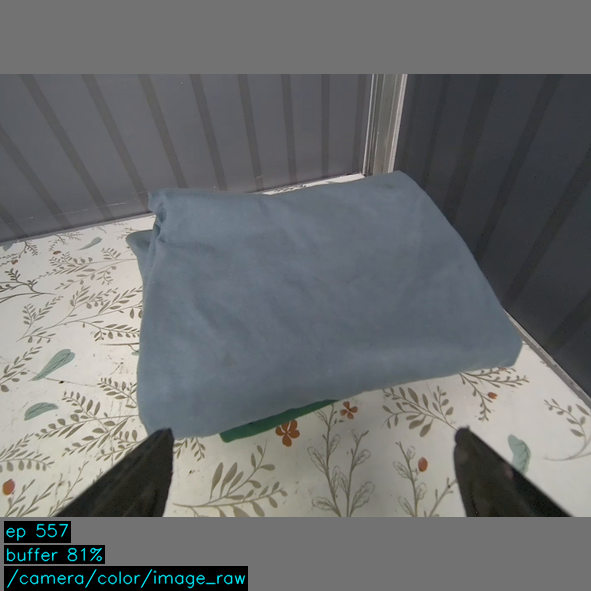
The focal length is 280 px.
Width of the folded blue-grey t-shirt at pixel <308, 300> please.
9.6 inches
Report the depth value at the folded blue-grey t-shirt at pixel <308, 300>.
7.9 inches
